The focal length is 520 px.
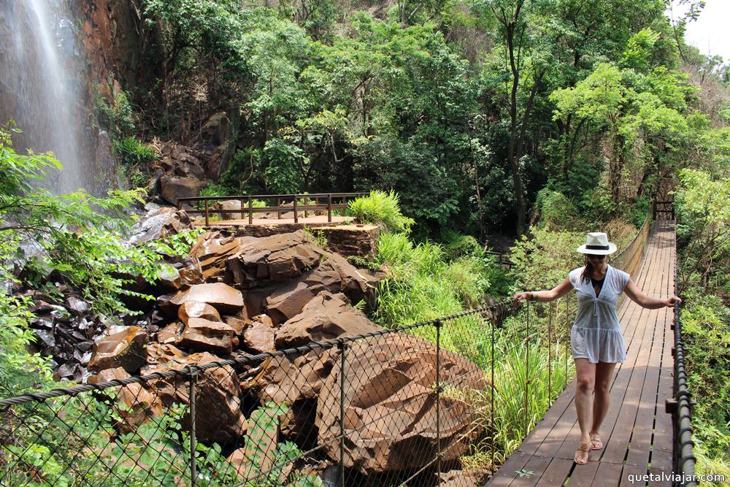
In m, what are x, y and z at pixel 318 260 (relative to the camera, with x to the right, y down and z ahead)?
(-1.07, 0.39, 11.96)

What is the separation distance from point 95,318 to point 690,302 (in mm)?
14703

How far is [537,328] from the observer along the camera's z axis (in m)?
11.5

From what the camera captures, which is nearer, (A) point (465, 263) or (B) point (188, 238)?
(B) point (188, 238)

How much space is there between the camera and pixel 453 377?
707cm

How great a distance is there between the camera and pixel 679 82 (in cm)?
2123

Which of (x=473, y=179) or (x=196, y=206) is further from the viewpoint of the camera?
(x=473, y=179)

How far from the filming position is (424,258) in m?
15.6

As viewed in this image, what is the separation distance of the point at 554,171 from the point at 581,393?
1929 centimetres

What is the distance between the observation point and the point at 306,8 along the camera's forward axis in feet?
84.5

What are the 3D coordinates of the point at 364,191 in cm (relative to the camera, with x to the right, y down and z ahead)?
(-1, -192, 1916)

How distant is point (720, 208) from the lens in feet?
46.2

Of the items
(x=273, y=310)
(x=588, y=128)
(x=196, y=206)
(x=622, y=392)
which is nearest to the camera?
(x=622, y=392)

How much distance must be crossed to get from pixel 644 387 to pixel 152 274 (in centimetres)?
545

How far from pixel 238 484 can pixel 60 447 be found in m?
1.48

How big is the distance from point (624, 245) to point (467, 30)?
52.3ft

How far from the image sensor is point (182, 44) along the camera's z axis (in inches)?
763

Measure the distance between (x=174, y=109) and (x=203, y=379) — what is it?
48.4 feet

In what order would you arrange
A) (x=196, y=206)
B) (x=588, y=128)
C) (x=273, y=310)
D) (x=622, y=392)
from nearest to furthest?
(x=622, y=392) < (x=273, y=310) < (x=196, y=206) < (x=588, y=128)

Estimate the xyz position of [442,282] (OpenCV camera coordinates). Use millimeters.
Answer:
(2243, 1116, 14898)

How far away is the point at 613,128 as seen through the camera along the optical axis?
60.5ft

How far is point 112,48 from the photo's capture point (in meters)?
17.6

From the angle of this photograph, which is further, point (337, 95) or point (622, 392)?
point (337, 95)
